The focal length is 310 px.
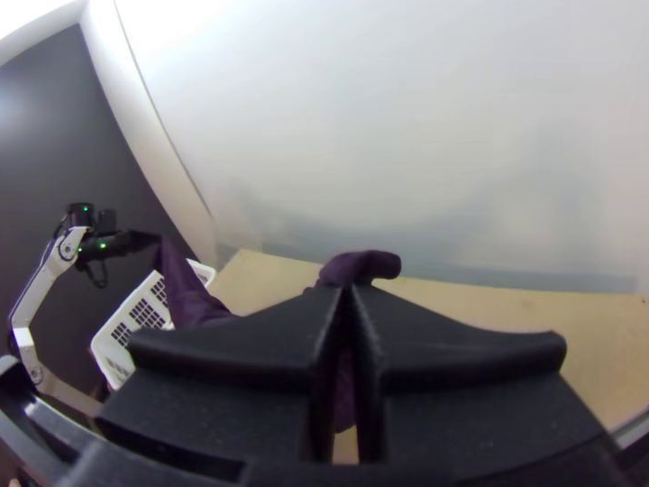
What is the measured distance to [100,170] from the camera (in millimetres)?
1335

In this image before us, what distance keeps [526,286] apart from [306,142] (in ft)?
2.290

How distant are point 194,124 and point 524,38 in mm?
1014

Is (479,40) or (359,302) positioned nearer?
(359,302)

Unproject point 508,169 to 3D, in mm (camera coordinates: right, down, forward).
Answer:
(368, -141, 528)

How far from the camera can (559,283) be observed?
0.627 meters

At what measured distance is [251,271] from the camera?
953 millimetres

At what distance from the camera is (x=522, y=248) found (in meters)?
0.629

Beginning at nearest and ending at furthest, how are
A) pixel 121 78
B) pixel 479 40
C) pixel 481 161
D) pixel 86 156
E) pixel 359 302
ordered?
pixel 359 302
pixel 479 40
pixel 481 161
pixel 121 78
pixel 86 156

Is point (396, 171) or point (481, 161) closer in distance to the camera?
point (481, 161)

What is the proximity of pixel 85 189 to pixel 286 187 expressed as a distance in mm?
1228

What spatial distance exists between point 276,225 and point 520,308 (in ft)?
2.707

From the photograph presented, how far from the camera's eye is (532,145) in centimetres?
46.7

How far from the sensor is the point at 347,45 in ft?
1.721

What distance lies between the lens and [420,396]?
0.129 ft

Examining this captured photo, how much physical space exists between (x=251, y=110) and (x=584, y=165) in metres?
0.822

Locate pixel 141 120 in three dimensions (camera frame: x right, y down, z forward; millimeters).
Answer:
(-870, -537, 1175)

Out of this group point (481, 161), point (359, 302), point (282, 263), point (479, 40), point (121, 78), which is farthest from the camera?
point (121, 78)

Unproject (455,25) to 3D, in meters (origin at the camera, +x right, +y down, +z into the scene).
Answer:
(0.219, -0.366, 0.394)

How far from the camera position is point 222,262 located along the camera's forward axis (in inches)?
65.99

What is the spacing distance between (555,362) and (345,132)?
2.301 ft

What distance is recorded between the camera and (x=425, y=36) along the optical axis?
1.431 feet

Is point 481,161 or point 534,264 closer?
point 481,161
